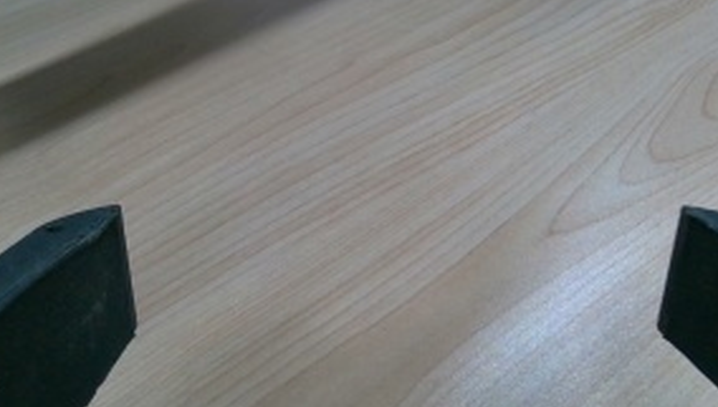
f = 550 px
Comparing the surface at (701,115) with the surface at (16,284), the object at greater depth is the surface at (701,115).
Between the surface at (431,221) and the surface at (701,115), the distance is 12.4 centimeters.
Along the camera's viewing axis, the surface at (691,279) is 8.9 centimeters out.
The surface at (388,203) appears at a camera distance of 21.8 centimeters.
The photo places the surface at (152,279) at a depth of 20.6 centimeters.
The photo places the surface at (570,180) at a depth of 21.3 centimeters.
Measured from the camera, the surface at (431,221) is 20.8 centimeters away.
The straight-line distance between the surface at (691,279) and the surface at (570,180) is 12.8 centimeters.
